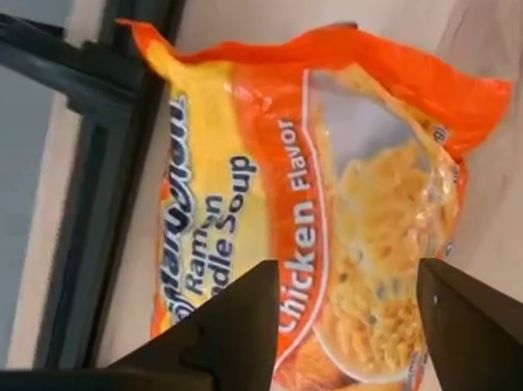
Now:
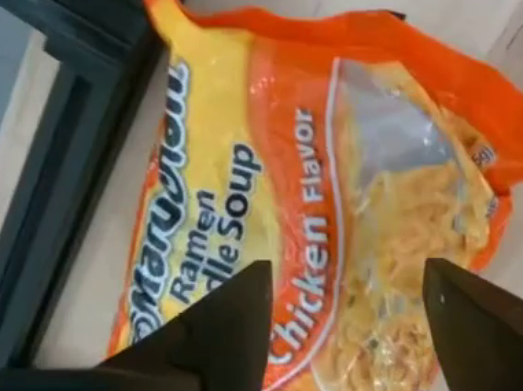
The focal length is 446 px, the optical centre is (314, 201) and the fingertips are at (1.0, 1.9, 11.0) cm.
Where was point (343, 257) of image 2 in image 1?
[330, 236]
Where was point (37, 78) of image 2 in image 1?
[64, 132]
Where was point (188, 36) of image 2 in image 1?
[181, 73]
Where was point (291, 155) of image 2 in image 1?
[281, 156]
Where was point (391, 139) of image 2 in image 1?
[359, 130]
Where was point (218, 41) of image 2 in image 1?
[206, 74]
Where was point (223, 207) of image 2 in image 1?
[227, 207]
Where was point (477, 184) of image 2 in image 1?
[440, 157]
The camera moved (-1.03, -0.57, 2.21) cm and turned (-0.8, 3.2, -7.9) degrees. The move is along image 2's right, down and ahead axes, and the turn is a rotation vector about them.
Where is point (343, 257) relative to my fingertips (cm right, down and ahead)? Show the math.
Match in image 1: (330, 236)
Lens distortion: small
Without the rotation = (330, 236) rotated by (0.8, -3.2, 7.9) degrees = (301, 230)
Parallax in x = 301 − 343 = -42 px
Pixels from centre = 301 − 314 = -13 px
Depth = (focal length × move right − pixels from centre × move ahead) ÷ parallax = (446 × (-1.03) − (-13) × 2.21) ÷ (-42) = (-459.38 − (-28.73)) ÷ (-42) = -430.65 ÷ (-42) = 10.3 cm
Right of the camera = (x − centre x) × depth ÷ focal length = (343 − 314) × 10.3 ÷ 446 = 0.7 cm
Down from the camera = (y − centre y) × depth ÷ focal length = (257 − 201) × 10.3 ÷ 446 = 1.3 cm
From the fingertips = (right, down, depth) − fingertips = (0.7, 1.3, 10.3) − (1.0, 1.9, 11.0) = (-0.3, -0.6, -0.7) cm
Between the fingers? yes
